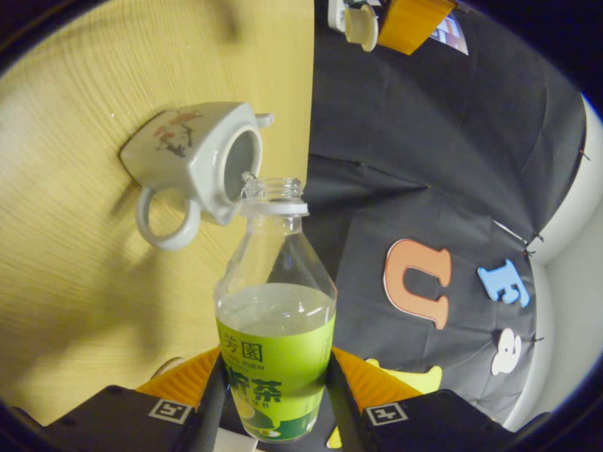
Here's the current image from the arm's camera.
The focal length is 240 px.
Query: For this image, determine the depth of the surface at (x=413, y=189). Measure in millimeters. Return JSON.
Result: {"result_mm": 929}
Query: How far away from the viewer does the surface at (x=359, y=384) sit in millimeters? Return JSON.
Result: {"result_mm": 84}
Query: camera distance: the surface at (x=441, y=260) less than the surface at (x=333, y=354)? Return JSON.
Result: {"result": false}
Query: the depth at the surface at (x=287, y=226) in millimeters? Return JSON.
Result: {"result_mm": 108}
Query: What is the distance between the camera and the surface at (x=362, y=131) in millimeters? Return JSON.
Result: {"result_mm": 830}
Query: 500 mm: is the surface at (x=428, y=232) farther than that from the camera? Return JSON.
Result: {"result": true}
